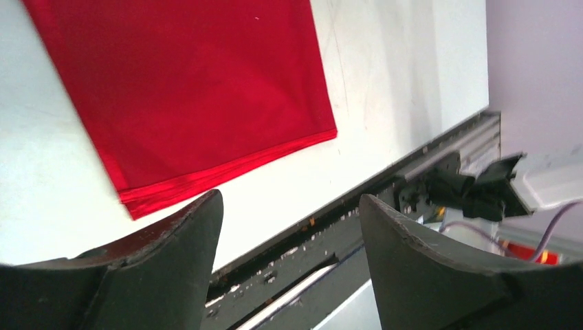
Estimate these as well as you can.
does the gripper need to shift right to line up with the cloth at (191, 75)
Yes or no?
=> no
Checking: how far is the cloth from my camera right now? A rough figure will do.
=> It's roughly 261 mm from the lens.
